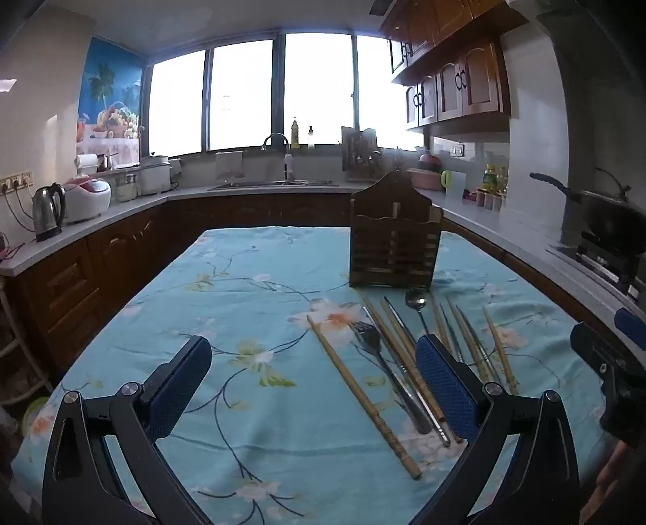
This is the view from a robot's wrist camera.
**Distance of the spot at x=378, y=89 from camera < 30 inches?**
no

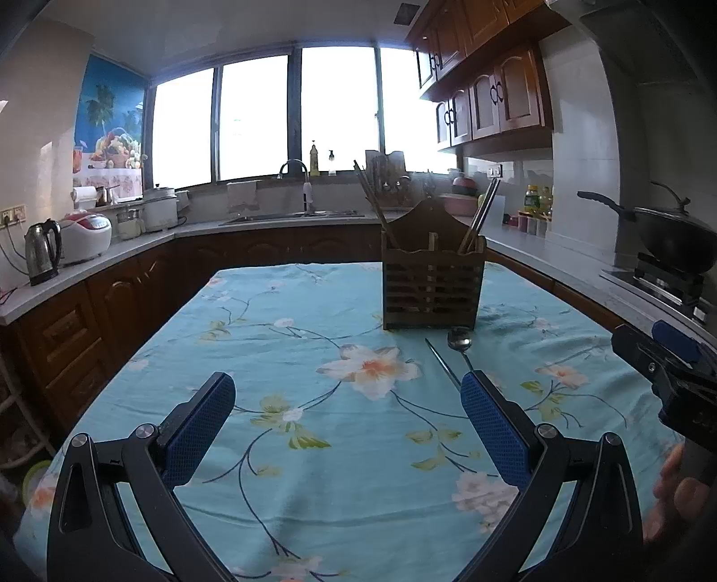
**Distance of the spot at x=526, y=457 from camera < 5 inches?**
yes

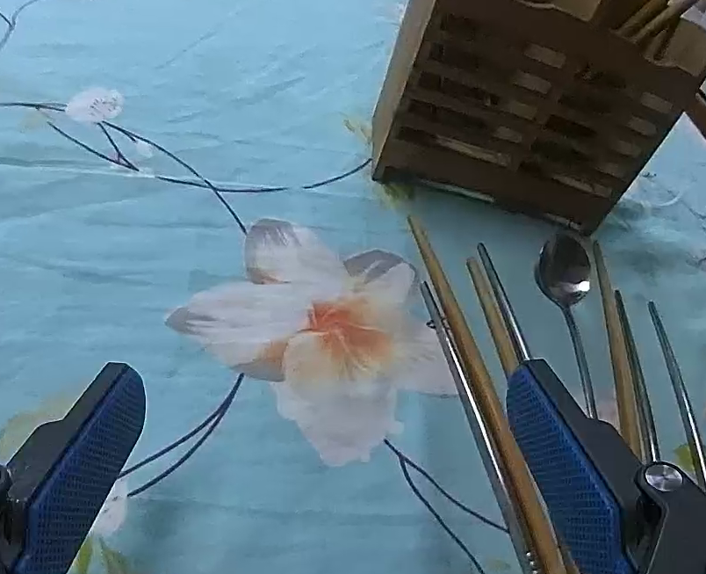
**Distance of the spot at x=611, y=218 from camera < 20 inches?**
yes

